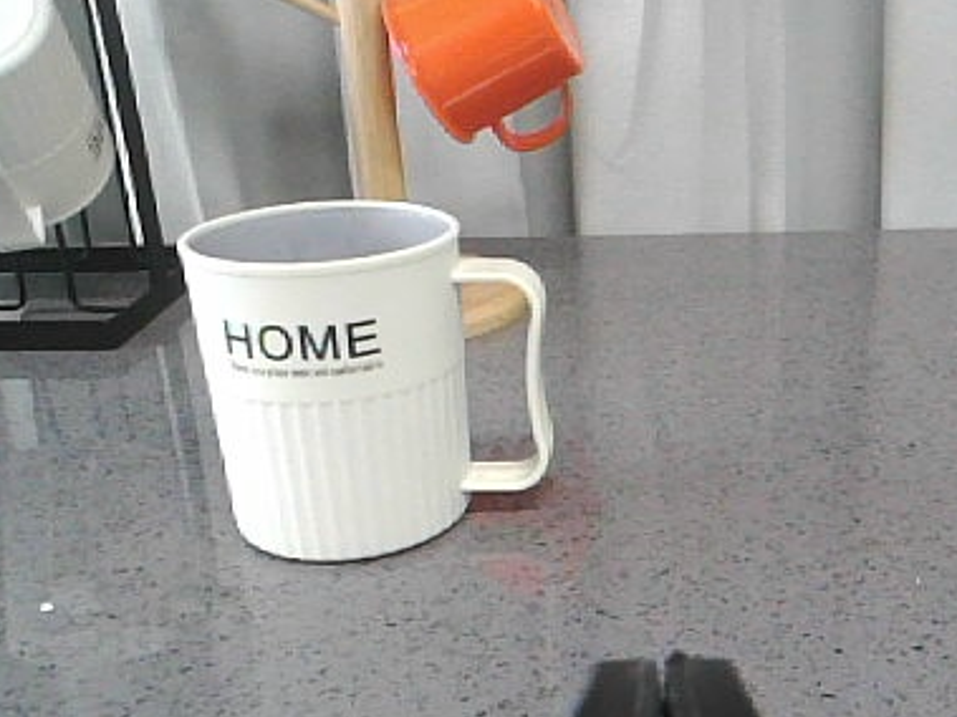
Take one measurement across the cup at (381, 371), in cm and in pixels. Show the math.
True size ≈ 11.9 cm
Endpoints: (348, 201), (416, 543)
Apparent size = √((416 − 348)² + (543 − 201)²) = 349 px
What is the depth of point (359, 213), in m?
0.42
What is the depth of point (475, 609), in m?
0.36
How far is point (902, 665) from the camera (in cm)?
33.2
